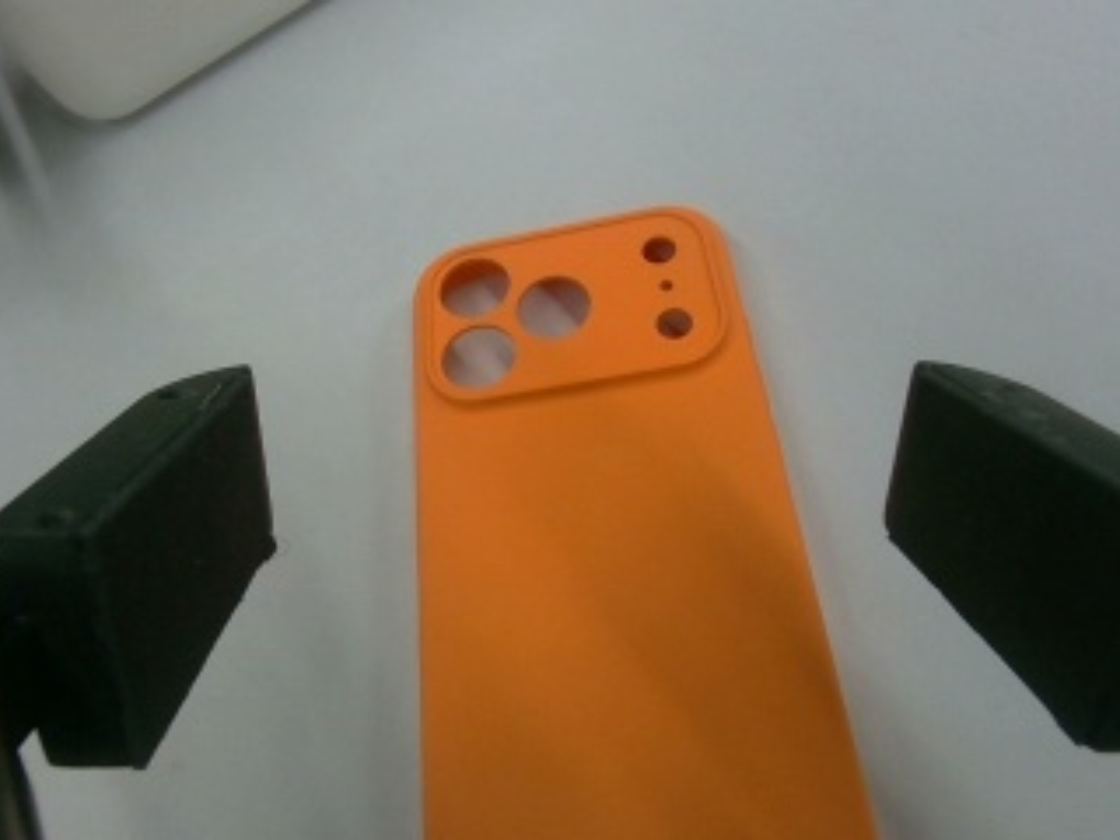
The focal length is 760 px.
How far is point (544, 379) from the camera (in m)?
0.16
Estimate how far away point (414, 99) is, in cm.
23.0
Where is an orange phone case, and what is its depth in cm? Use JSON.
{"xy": [635, 705], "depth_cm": 12.9}
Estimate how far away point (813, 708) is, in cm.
12.3
